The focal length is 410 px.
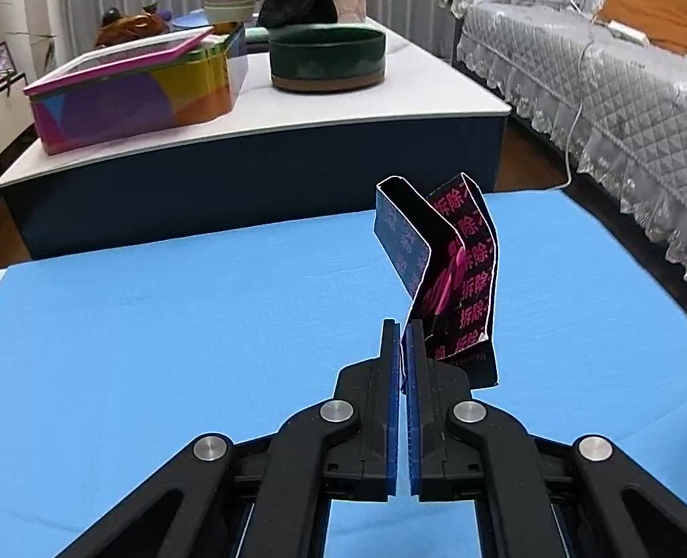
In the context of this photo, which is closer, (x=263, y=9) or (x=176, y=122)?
(x=176, y=122)

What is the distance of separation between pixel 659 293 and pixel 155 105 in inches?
20.58

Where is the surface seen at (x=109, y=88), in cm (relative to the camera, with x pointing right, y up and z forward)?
(-24.3, 17.7, 32.4)

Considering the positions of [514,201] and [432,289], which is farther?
[514,201]

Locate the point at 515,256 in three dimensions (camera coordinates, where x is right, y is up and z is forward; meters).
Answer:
(0.159, 0.018, 0.352)

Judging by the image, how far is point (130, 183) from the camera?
36.4 centimetres

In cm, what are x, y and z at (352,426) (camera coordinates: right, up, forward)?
(0.1, -3.0, 8.0)

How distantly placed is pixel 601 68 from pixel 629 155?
9.29 inches

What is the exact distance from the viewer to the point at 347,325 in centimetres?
30.9

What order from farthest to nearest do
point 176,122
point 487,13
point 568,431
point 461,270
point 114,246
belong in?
point 487,13 > point 114,246 > point 176,122 > point 568,431 > point 461,270

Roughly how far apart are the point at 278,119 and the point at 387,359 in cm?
32.5

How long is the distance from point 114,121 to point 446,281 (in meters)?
0.385

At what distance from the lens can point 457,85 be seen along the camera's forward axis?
0.438 meters

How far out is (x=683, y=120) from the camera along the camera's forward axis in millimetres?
546

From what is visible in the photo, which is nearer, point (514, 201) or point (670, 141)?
point (514, 201)

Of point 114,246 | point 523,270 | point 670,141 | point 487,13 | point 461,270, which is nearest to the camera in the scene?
point 461,270

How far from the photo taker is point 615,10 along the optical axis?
104.3 centimetres

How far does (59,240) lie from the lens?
15.32 inches

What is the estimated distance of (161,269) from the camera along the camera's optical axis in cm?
36.6

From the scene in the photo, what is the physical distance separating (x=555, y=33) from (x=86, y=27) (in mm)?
2234

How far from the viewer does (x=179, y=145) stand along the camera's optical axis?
349 mm

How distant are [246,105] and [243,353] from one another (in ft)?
0.872

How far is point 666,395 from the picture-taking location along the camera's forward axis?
0.224 meters
